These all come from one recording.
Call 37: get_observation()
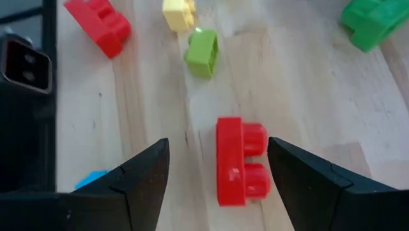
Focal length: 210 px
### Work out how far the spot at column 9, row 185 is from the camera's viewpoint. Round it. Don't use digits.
Twenty centimetres

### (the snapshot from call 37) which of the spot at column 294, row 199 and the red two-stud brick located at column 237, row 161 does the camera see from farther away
The red two-stud brick located at column 237, row 161

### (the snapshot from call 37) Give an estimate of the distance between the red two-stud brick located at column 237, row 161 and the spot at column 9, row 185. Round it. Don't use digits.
Twenty-three centimetres

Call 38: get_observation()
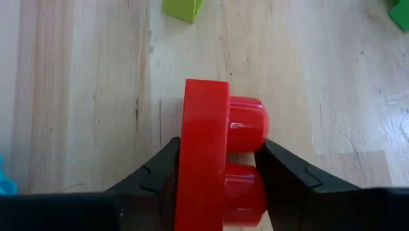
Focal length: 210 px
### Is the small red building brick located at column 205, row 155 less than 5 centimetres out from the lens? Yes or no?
No

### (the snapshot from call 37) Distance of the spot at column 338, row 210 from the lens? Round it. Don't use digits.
Six centimetres

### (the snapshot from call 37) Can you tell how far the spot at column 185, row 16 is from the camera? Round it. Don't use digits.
Twenty centimetres

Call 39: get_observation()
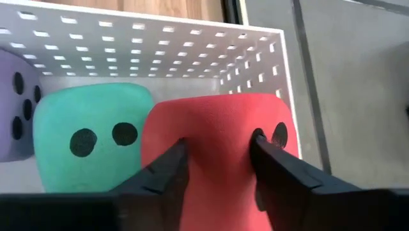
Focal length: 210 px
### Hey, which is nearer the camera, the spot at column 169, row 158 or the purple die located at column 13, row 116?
The spot at column 169, row 158

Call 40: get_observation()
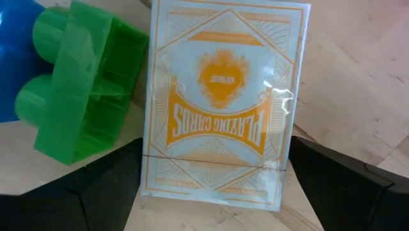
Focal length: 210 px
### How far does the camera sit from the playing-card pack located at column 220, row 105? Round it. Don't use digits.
Nine centimetres

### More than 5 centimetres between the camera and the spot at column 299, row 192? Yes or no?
Yes

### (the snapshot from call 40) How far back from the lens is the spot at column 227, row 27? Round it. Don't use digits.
Eight centimetres

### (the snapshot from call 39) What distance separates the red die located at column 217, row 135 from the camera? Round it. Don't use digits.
Nine centimetres

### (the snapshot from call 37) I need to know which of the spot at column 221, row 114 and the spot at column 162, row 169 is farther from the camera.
The spot at column 221, row 114

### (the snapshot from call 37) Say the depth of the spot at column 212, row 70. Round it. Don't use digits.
Twenty centimetres

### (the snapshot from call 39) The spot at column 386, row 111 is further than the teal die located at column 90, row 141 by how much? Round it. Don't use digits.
One hundred sixty-five centimetres

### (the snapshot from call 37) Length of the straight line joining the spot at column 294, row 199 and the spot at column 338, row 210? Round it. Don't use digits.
Two centimetres

